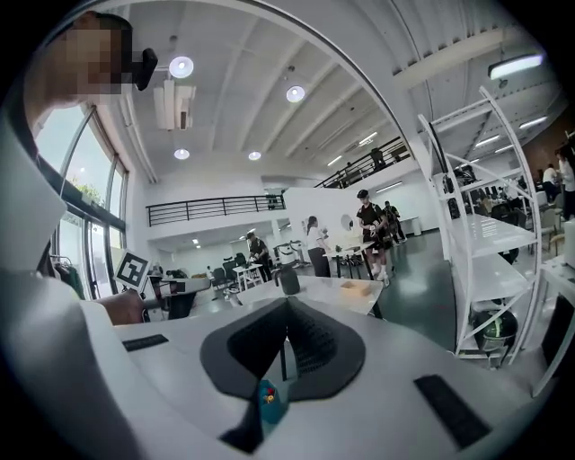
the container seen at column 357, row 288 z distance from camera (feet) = 2.2
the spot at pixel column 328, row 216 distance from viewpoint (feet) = 15.8
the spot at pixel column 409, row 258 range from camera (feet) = 8.4
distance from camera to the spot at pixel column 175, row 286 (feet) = 0.7
